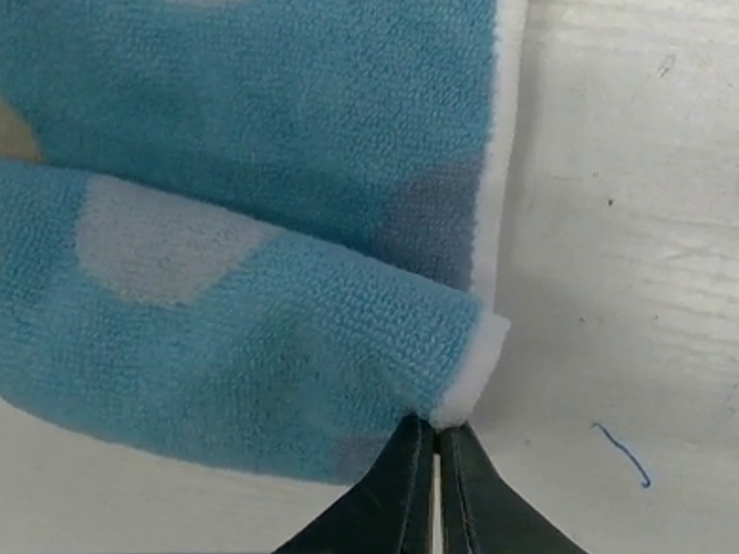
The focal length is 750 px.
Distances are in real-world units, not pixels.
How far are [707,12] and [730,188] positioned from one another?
1.51 inches

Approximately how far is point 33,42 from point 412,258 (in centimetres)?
9.4

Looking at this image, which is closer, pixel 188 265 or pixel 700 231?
pixel 188 265

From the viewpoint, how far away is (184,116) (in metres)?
0.17

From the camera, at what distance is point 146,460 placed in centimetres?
21.9

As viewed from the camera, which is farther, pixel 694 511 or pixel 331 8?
pixel 694 511

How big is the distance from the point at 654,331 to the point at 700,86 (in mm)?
58

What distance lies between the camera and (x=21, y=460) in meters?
0.23

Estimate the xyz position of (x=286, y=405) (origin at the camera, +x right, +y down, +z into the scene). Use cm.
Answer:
(-1.7, 2.6, 15.2)

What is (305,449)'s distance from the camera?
6.28 inches

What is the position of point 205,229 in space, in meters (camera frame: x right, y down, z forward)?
(-0.032, -0.009, 0.152)

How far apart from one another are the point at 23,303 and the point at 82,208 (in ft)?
0.07

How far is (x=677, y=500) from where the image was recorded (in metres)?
0.19

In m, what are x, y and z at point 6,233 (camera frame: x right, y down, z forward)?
(-0.071, -0.008, 0.154)

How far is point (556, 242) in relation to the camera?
177mm

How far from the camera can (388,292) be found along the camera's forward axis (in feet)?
0.46

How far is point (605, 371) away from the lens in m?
0.18

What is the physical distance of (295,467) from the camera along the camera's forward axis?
16.4 cm

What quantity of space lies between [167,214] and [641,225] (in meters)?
0.11

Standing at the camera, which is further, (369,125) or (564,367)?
(564,367)

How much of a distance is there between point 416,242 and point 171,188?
5.9 cm
